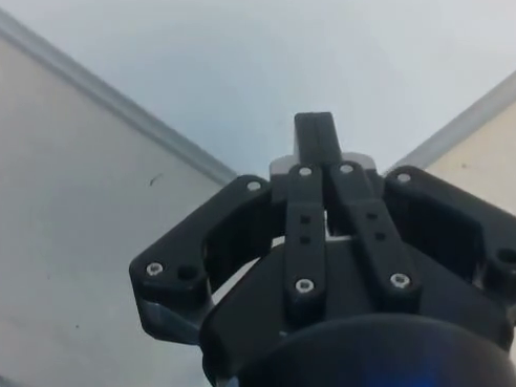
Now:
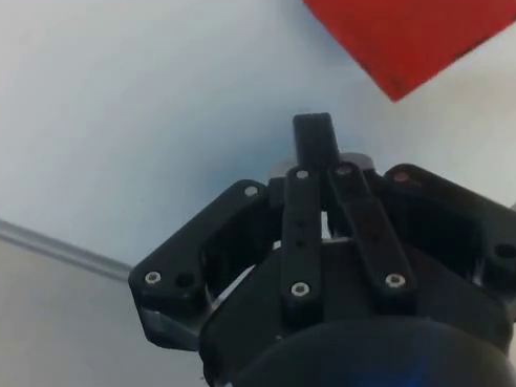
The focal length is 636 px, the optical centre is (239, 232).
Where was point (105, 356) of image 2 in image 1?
[74, 208]
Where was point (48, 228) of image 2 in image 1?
[72, 51]
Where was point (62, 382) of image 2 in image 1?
[20, 233]
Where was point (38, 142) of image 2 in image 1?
out of view
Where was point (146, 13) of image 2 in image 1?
out of view
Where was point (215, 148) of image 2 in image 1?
out of view
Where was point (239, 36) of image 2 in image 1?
out of view
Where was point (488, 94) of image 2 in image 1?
out of view
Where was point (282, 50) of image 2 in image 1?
out of view
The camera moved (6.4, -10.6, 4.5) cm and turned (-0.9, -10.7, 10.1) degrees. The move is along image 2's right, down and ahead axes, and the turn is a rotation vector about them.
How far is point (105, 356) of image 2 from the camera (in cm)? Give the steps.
In image 1: (74, 208)
Lens distortion: small
Without the rotation = (74, 208) rotated by (0.9, 10.7, -10.1) degrees = (193, 217)
Parallax in y = 217 - 356 = -139 px
Pixels from centre = 217 - 232 = -15 px
Depth = (focal length × move down - pixels from centre × move ahead) / parallax = (636 × (-10.6) - (-15) × 4.5) / (-139) = (-6741.6 - (-67.5)) / (-139) = -6674.1 / (-139) = 48.0 cm
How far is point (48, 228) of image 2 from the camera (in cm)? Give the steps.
In image 1: (72, 51)
Lens distortion: small
Without the rotation = (72, 51) rotated by (0.9, 10.7, -10.1) degrees = (165, 68)
Parallax in y = 68 - 228 = -160 px
Pixels from centre = 68 - 232 = -164 px
Depth = (focal length × move down - pixels from centre × move ahead) / parallax = (636 × (-10.6) - (-164) × 4.5) / (-160) = (-6741.6 - (-738)) / (-160) = -6003.6 / (-160) = 37.5 cm
